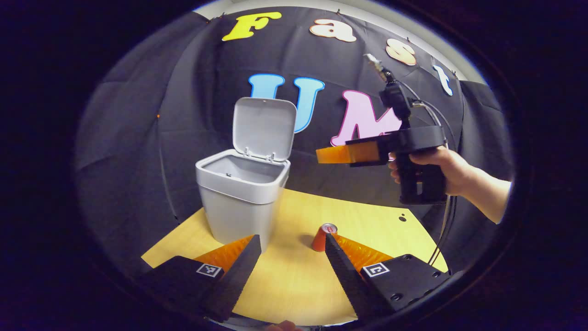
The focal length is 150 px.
pixel <304, 128> minus pixel <302, 250> depth (centimeters)	19
viewer distance to pixel <375, 228> (centimeters)	56
pixel <408, 172> or pixel <207, 224> farther away	pixel <207, 224>
less depth (pixel <308, 77> vs pixel <196, 120>)	pixel <308, 77>
distance from pixel <302, 250> to pixel <196, 120> (centimeters)	82
